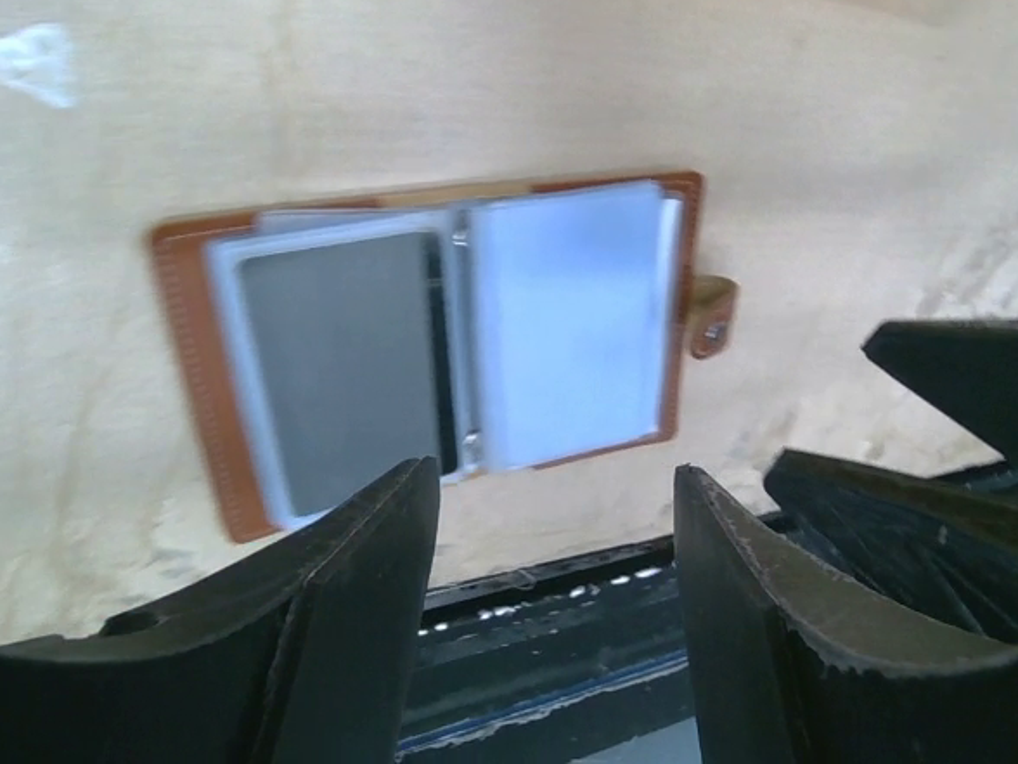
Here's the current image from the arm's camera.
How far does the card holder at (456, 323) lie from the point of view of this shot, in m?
Close to 0.222 metres.

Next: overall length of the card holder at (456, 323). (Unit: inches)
6.3 inches or so.

